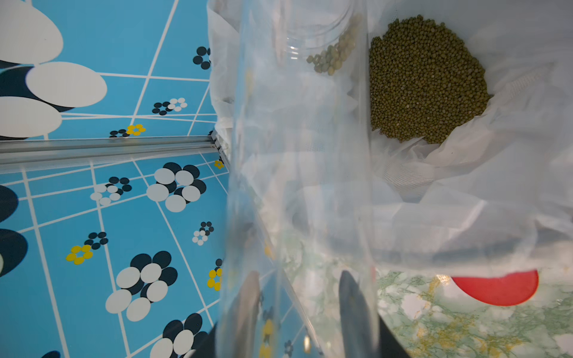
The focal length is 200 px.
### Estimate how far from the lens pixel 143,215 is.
About 43.1 cm.

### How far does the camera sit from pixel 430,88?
About 27.6 cm.

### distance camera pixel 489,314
About 29.7 cm.

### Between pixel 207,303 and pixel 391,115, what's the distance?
About 50.4 cm.

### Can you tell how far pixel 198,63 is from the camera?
About 43.4 cm.

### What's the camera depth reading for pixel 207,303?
About 43.3 cm.

